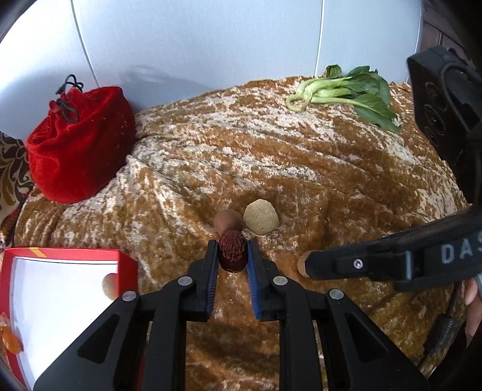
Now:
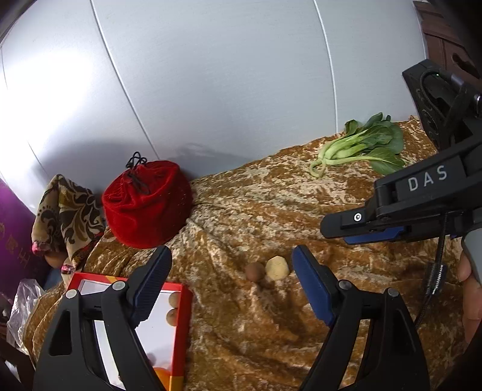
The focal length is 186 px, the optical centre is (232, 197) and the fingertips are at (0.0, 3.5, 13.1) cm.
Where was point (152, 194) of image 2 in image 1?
[81, 120]
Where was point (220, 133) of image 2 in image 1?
[179, 54]
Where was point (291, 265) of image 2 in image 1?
[278, 212]
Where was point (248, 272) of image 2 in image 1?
[218, 224]
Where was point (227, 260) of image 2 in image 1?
[185, 208]
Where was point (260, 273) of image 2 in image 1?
[236, 225]
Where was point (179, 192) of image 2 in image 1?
[117, 118]
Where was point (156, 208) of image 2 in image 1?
[85, 139]
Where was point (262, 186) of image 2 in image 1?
[228, 114]
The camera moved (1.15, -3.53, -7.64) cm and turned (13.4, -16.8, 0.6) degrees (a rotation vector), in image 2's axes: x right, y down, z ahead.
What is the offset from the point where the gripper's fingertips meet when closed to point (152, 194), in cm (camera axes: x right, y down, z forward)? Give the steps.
Same point in image 1: (81, 120)
Lens distortion: too large to triangulate
Depth by eye ~ 26.2 cm
Right of the camera ~ -11.9 cm
Down from the camera ~ -0.5 cm
From the fingertips = (right, down, depth) - fingertips = (-11.9, -0.5, 26.2) - (0.0, 3.5, 13.1) = (-11.9, -4.0, 13.1) cm
If I closed now, would that point be between the fingertips? no
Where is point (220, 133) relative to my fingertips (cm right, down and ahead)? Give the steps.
Same point in image 1: (179, 54)
Lens distortion: too large to triangulate
Depth by eye ~ 34.6 cm
Right of the camera ~ -2.2 cm
Down from the camera ~ -12.3 cm
From the fingertips = (right, down, depth) - fingertips = (-2.2, -12.3, 34.6) - (0.0, 3.5, 13.1) = (-2.2, -15.8, 21.5) cm
If I closed now, would that point be between the fingertips? no
